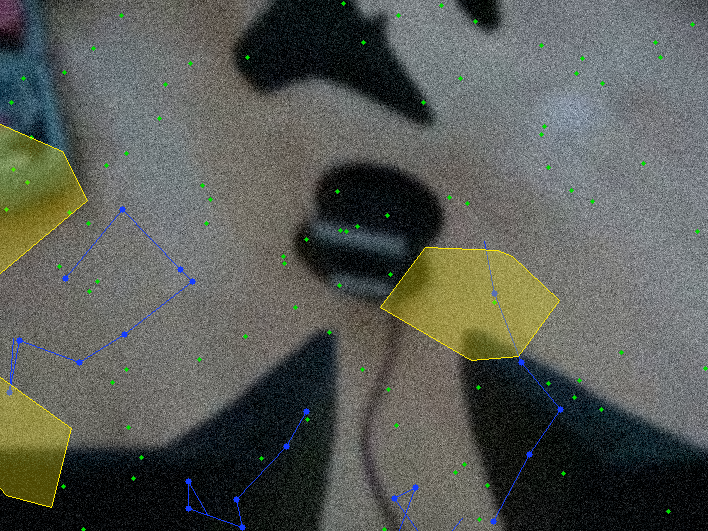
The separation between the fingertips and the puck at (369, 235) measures thirteen centimetres.
